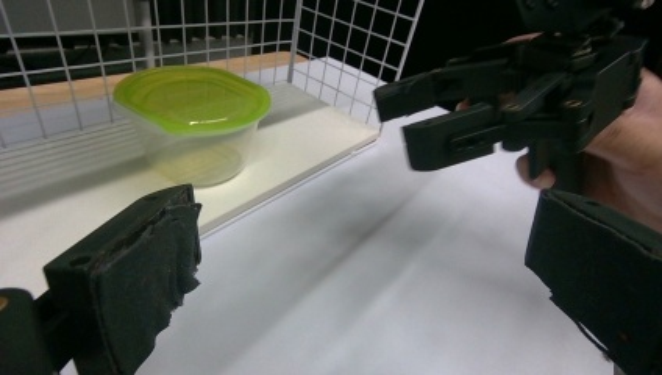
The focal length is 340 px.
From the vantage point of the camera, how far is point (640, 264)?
0.206 ft

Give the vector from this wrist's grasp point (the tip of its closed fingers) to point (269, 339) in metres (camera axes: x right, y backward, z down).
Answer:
(-0.046, -0.084, 0.081)

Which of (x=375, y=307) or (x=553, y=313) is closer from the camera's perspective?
(x=375, y=307)

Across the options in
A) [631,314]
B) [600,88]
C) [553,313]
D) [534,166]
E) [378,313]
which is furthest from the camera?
[553,313]

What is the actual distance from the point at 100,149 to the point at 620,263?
0.325 metres

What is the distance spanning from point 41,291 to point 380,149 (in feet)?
1.065

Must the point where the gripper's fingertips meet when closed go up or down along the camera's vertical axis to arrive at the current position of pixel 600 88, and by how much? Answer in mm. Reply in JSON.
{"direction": "up", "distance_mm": 54}

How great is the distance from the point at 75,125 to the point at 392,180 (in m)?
0.297

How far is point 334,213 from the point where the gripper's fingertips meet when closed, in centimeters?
18.4

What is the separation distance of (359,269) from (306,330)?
0.213 feet

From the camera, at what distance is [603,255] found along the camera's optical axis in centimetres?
7.0

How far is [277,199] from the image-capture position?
0.295 metres

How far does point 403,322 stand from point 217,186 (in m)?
0.172

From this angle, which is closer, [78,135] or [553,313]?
[553,313]

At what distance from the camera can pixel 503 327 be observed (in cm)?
23.9

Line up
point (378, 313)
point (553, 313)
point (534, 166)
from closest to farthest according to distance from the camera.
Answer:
point (534, 166) < point (378, 313) < point (553, 313)

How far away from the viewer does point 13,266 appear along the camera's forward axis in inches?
7.26

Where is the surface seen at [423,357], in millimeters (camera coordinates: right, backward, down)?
(57, -209, 105)

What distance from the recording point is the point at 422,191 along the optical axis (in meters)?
0.353

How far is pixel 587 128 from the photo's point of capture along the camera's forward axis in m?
0.153

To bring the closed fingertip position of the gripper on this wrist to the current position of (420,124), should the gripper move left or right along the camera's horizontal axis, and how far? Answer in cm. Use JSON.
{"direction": "right", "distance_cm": 3.2}

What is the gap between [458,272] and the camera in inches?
10.70

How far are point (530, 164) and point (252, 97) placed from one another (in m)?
0.203

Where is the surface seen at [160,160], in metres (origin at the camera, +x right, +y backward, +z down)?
(-0.127, -0.251, -0.021)

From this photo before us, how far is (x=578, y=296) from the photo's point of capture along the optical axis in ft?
0.246

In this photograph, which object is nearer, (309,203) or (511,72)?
(511,72)

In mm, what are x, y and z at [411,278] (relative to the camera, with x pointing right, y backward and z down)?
(61, -257, 69)
